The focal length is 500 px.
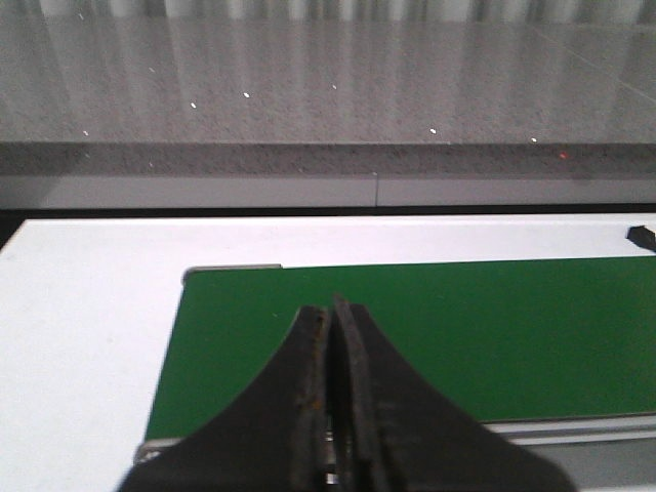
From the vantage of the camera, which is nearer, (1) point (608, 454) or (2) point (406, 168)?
(1) point (608, 454)

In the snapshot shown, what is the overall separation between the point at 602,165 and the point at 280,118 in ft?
1.23

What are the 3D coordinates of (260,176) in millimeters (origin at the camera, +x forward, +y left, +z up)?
(580, 79, 54)

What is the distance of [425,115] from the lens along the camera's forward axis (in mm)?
626

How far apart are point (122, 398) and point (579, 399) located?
1.056ft

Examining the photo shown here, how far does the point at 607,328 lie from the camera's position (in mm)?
356

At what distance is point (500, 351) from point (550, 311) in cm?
6.2

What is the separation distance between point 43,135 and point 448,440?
0.61 metres

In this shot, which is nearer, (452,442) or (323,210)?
(452,442)

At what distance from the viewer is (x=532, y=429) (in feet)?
0.97

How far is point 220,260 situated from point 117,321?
0.12m

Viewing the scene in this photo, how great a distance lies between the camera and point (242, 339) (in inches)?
13.62

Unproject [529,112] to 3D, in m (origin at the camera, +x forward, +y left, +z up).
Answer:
(0.635, -0.252, 0.140)

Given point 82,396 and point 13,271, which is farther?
point 13,271

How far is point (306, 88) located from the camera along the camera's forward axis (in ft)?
2.33

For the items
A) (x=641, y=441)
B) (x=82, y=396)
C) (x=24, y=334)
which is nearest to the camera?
(x=641, y=441)

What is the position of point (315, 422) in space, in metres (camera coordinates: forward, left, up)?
(0.074, 0.002, -0.029)

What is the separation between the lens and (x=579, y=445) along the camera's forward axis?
0.31 meters

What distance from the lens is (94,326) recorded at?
0.45 metres

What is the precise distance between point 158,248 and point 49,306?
119mm

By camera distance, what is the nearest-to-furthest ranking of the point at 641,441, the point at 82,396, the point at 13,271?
the point at 641,441, the point at 82,396, the point at 13,271

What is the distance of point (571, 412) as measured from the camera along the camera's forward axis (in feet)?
0.98

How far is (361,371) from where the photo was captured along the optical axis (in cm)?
8.7
